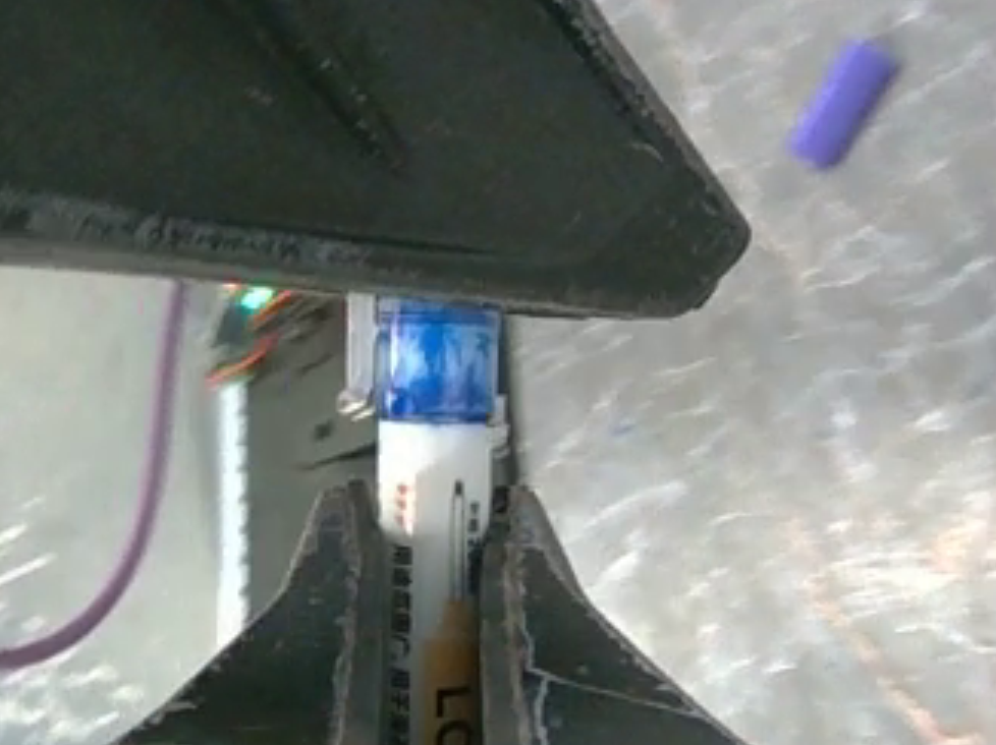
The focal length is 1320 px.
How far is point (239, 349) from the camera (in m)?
0.450
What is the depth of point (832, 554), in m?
0.295
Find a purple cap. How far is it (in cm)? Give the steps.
Location: (863, 74)
Opposite edges: (808, 159), (876, 50)
Size in the image = √((876 − 808)² + (159 − 50)²) = 128 px
Physical size ≈ 2.9 cm
Depth = focal length × physical size ÷ size in the image = 1320 × 2.9 ÷ 128 = 29.9 cm
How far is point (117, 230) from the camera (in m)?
0.102
